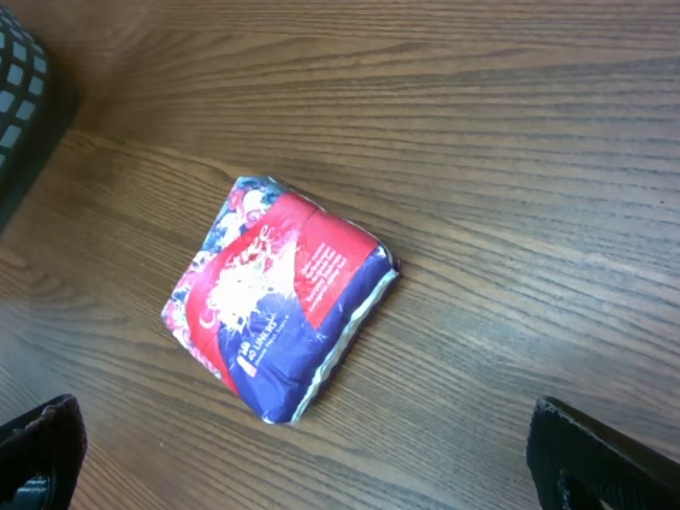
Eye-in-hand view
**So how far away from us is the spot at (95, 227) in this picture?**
45.8 cm

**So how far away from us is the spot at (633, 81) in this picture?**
27.6 cm

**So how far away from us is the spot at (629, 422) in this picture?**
25.1 cm

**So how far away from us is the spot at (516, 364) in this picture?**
27.8 cm

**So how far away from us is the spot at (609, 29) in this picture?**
28.6 cm

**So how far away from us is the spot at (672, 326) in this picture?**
25.1 cm

